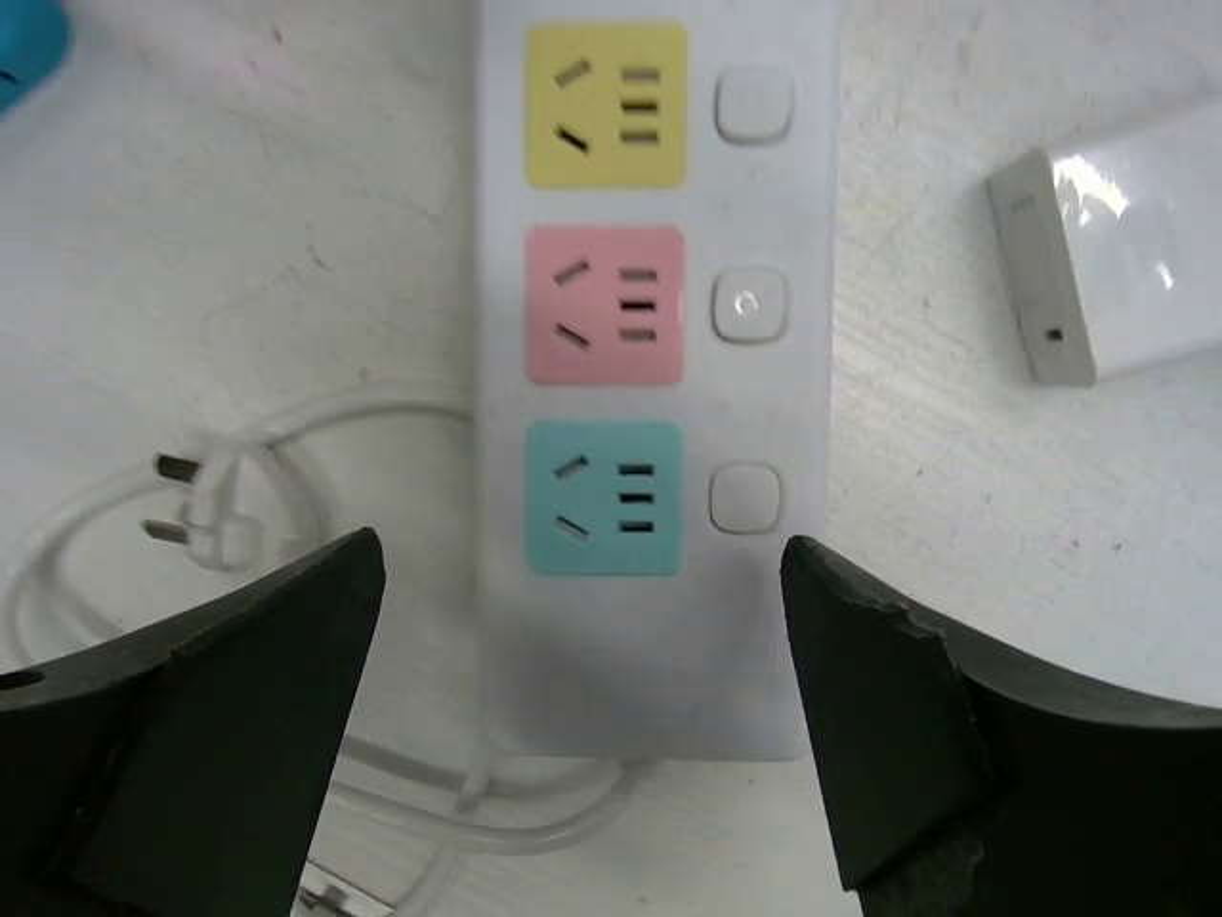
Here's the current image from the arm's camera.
Is the teal socket at pixel 604,495 small enough across to fit a 8 cm opening?
yes
How far off is the teal socket at pixel 604,495 from whoever took this picture? (in centimeters) A rough figure will do.
It's 17 cm away.
